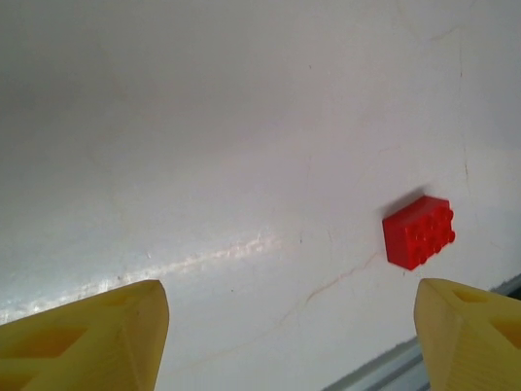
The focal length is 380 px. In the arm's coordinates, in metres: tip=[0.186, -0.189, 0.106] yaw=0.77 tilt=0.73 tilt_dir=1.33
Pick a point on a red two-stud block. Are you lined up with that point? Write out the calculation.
Red two-stud block: pixel (416, 232)
Going straight down, the gripper lands at: (164, 223)
Error right in the image ≈ 0.151 m
Error up in the image ≈ -0.028 m
Image right, in the arm's axes = (cos(yaw), sin(yaw)) = (cos(0.77), sin(0.77)) = (0.718, 0.696)
Image up, in the arm's axes = (-sin(yaw), cos(yaw)) = (-0.696, 0.718)
Move = error right × image right + error up × image up = 0.151 × (0.718, 0.696) + (-0.028) × (-0.696, 0.718) = (0.128, 0.085) m
New position = tip + move = (0.186, -0.189) + (0.128, 0.085) = (0.314, -0.104) m
Distance to move = √(0.128² + 0.085²) = 0.154 m
Lined up (within 0.02 m)? 0.154 ≥ 0.02, so no
